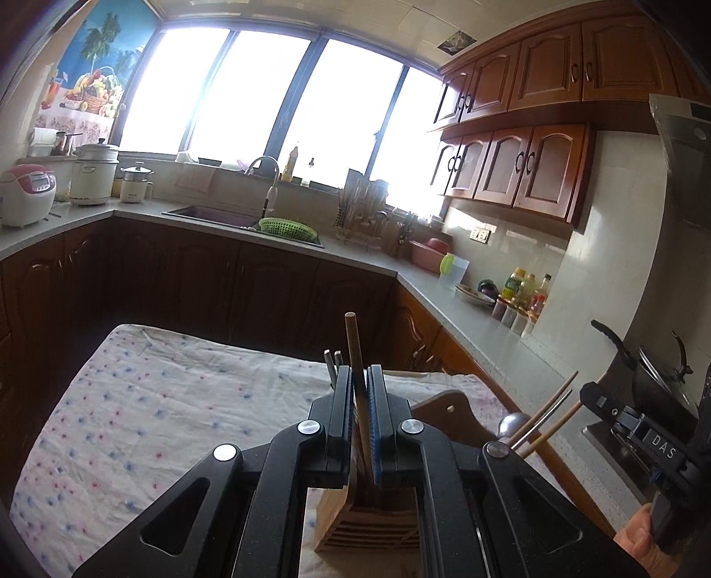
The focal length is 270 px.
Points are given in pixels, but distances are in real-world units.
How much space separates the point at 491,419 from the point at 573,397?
1.089 feet

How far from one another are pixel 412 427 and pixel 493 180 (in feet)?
5.161

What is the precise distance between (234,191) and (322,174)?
64.3 cm

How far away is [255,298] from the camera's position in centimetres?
128.5

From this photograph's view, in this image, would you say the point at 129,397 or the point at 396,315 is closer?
the point at 129,397

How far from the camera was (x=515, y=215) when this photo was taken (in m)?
1.268

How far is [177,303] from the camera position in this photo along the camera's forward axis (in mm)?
1187

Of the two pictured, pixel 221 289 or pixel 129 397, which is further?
pixel 221 289

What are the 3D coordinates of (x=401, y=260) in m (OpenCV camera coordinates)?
(0.298, -0.276, 1.827)

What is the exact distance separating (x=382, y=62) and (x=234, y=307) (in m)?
2.152

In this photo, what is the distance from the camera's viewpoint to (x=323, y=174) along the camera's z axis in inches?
73.65

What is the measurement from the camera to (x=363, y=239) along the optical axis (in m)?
1.850

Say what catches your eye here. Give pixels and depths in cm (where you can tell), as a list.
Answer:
- spoon [511, 420]
- floral tablecloth [156, 423]: 25.7 cm
- wooden board [449, 411]: 20.1 cm
- slatted wooden utensil holder [369, 525]

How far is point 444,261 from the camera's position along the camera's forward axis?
1.522m

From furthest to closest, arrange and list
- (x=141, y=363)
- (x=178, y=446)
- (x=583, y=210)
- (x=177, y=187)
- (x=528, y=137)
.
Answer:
(x=177, y=187) → (x=528, y=137) → (x=583, y=210) → (x=141, y=363) → (x=178, y=446)

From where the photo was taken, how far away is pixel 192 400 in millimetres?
318

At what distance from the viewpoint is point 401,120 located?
6.125ft

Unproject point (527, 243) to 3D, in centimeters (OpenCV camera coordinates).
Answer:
(94.5, -32.1, 131.8)
